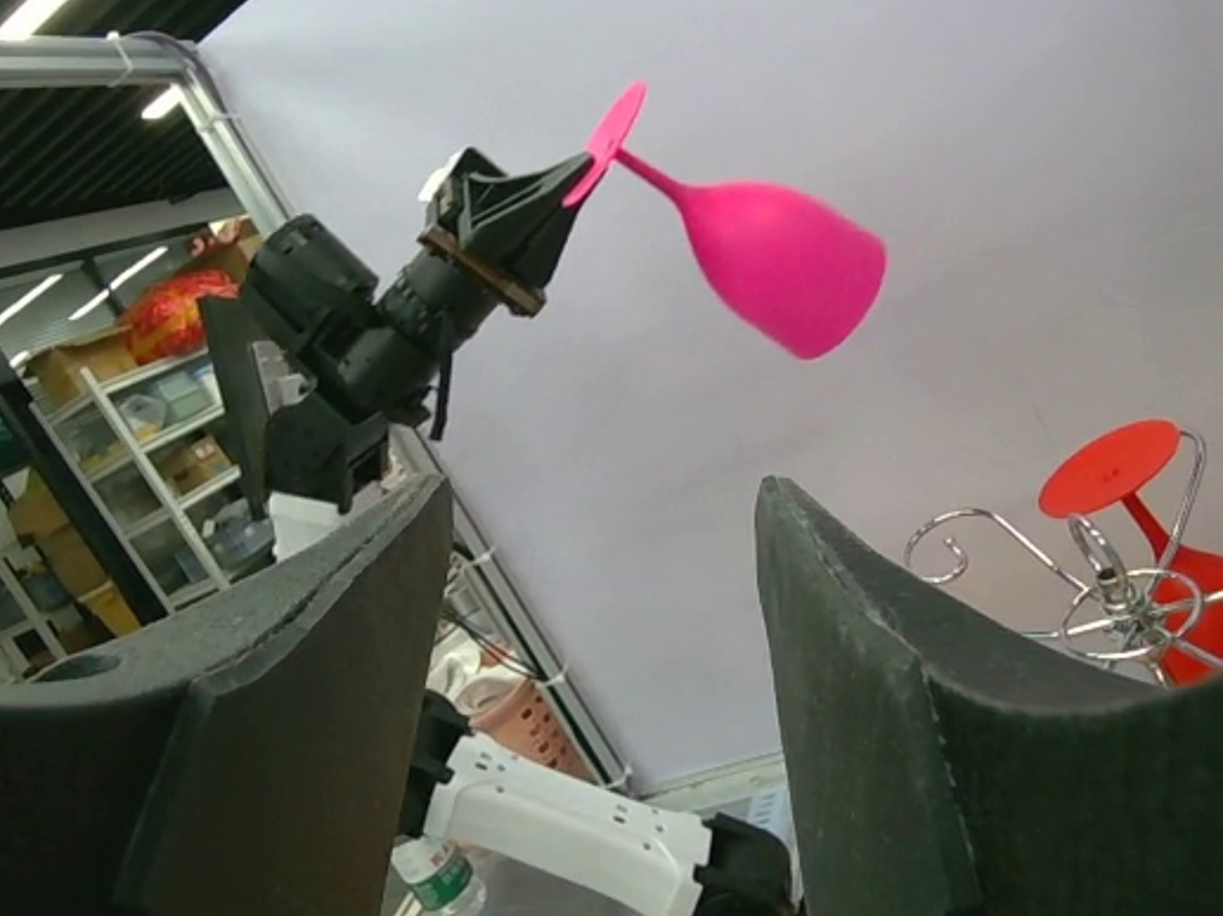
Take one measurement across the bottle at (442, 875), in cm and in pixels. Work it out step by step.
Actual size ~ 6.3 cm
Edge pixels: (414, 896), (466, 859)
Size in pixels = sqrt((466 - 414)**2 + (896 - 859)**2) = 64 px
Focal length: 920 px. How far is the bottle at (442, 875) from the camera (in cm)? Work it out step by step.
Distance = focal length * actual size / size in pixels = 920 * 6.3 / 64 = 90.6 cm
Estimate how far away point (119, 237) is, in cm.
433.2
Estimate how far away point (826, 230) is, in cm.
48.4
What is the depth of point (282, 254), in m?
0.538
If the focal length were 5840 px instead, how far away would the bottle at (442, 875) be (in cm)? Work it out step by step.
Distance = focal length * actual size / size in pixels = 5840 * 6.3 / 64 = 574.9 cm
